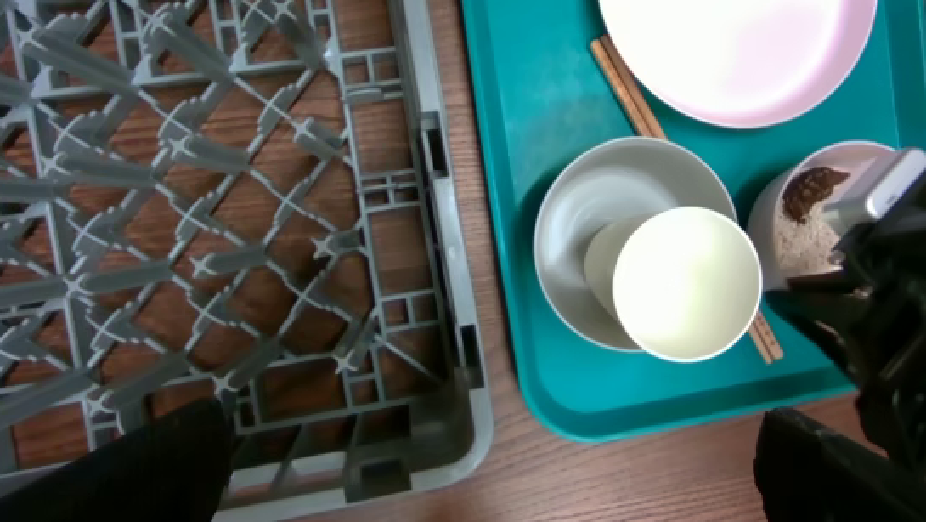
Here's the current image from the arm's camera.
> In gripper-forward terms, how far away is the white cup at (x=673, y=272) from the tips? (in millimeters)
162
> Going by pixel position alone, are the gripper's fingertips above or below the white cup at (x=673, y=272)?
below
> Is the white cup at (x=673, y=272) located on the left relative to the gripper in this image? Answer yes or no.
no
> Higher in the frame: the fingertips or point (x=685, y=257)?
point (x=685, y=257)
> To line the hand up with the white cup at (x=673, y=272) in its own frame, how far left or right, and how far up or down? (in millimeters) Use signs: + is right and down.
(87, 64)
